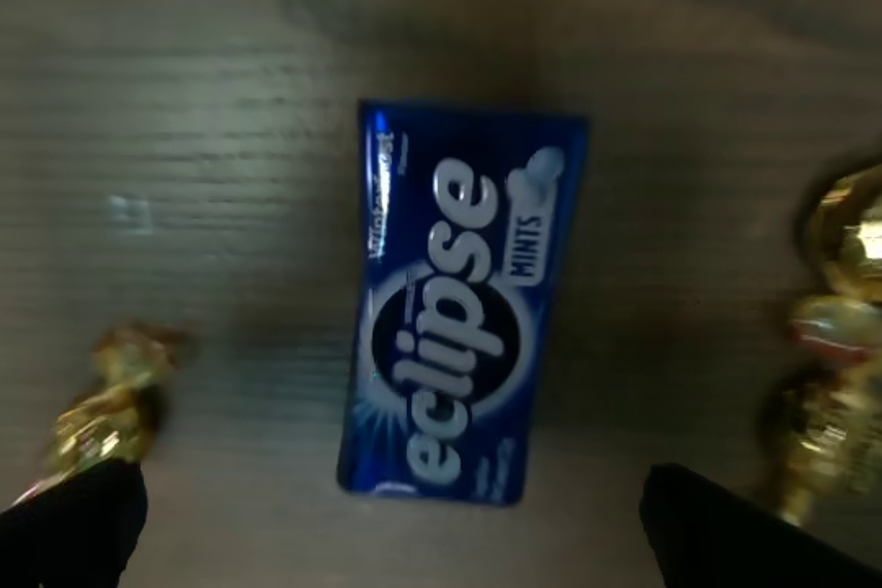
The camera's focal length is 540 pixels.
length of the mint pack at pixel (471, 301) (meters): 0.068
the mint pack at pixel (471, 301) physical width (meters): 0.032
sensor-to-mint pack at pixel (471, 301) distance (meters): 0.090
